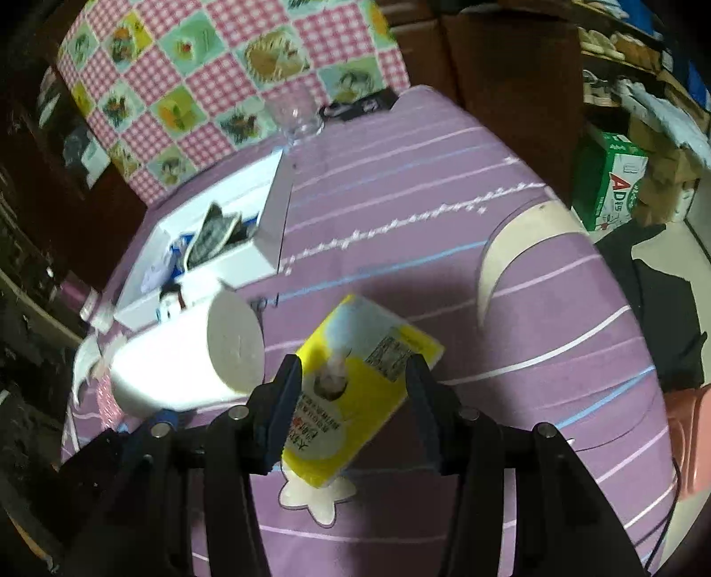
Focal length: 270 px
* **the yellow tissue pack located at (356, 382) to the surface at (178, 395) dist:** 0.114 m.
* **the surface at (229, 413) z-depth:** 0.077 m.
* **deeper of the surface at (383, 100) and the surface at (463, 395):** The surface at (383, 100).
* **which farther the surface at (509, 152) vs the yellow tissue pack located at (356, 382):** The surface at (509, 152).
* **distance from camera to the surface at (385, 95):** 0.389 m.
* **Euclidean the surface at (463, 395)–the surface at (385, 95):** 0.481 m.
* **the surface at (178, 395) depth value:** 0.139 m.
